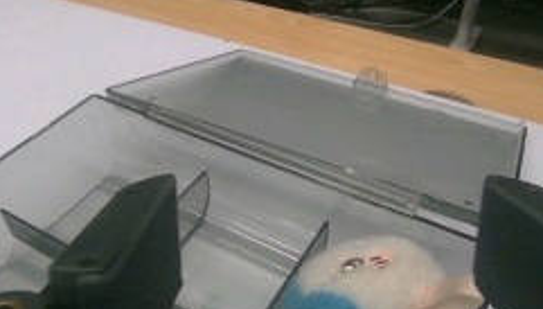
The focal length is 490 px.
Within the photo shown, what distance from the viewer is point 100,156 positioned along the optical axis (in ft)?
0.771

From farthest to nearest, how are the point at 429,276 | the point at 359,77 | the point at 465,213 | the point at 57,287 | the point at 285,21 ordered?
the point at 285,21, the point at 359,77, the point at 465,213, the point at 429,276, the point at 57,287

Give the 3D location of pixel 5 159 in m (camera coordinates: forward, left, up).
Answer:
(0.189, 0.103, -0.002)

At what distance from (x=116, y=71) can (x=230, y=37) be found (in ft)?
0.337

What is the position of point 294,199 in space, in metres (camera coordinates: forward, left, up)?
(0.206, -0.010, -0.019)

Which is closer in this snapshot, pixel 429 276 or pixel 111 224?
pixel 111 224

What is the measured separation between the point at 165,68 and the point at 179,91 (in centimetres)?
3.5

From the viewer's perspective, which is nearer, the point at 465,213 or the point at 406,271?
the point at 406,271

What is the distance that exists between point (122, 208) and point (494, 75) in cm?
32.5

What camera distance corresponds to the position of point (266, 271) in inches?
7.80

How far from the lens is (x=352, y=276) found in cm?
14.3

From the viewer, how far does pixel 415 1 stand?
190.3cm

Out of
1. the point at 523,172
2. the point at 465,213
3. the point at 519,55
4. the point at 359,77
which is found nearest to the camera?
the point at 465,213

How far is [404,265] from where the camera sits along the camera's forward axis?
0.141 meters

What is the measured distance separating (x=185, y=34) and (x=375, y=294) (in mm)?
268

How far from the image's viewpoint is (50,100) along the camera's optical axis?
30.0cm

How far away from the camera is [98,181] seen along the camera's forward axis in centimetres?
23.8

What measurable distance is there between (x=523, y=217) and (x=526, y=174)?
0.593 ft

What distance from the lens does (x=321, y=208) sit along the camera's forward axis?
0.638ft

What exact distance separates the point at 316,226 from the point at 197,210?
0.053 m

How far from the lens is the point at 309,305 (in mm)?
143

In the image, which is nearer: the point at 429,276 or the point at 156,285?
the point at 156,285

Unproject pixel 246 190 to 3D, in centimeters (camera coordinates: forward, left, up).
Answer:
(21.4, 1.1, -1.6)
